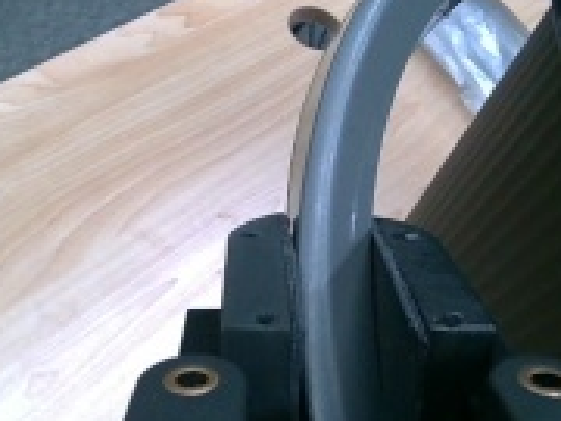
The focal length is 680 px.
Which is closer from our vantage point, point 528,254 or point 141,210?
point 528,254

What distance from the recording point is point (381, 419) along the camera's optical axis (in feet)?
0.28

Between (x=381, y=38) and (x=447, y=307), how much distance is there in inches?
2.20

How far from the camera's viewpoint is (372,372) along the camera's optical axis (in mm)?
89

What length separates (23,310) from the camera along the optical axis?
393 mm

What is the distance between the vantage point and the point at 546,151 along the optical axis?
0.25 m

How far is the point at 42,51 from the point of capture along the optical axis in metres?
1.31

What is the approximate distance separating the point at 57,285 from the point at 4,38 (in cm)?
105.2

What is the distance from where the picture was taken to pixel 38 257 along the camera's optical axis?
0.41 metres

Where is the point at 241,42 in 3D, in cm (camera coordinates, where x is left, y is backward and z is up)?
(3.1, -54.8, 13.5)

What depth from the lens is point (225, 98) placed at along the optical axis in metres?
0.51

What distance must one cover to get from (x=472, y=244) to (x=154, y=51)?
1.020 feet

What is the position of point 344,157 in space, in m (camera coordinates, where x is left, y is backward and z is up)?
(-0.009, -0.100, 0.008)

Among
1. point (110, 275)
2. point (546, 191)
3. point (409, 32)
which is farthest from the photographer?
point (110, 275)

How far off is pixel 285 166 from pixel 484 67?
19.6cm

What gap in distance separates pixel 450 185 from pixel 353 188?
257mm

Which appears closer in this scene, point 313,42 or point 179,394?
point 179,394

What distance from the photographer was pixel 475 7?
0.58m

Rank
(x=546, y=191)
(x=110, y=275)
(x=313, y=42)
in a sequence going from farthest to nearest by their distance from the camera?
(x=313, y=42) → (x=110, y=275) → (x=546, y=191)

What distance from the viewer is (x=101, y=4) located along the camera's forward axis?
1412mm

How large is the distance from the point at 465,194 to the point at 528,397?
0.26m

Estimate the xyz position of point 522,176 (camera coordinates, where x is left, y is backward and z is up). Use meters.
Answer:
(-0.094, -0.266, 0.013)
